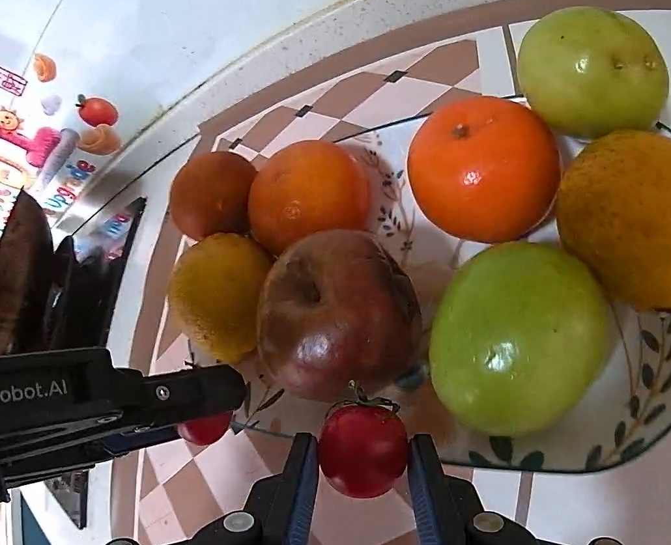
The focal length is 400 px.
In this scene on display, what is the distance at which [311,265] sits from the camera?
5.56 inches

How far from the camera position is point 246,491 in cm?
20.1

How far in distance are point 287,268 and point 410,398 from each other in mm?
72

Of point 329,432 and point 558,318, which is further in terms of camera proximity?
point 329,432

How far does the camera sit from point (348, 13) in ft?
0.902

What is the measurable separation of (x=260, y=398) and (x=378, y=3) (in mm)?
292

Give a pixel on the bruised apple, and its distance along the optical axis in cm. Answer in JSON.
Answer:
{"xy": [339, 316], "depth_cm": 13.0}

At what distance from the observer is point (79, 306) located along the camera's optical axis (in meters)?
0.425

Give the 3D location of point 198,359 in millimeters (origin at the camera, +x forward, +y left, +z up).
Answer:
(221, 81, -49)

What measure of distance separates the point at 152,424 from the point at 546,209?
160 millimetres

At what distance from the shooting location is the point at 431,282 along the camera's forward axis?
0.175 m

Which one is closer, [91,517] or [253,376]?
[253,376]

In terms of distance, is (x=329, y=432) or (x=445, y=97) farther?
(x=445, y=97)

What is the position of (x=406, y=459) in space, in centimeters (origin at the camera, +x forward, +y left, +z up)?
(11.1, -2.1, -5.6)

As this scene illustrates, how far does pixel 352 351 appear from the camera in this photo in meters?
0.129

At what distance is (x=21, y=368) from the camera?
69 mm

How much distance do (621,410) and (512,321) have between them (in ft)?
0.181

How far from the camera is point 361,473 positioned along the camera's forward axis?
10.6cm
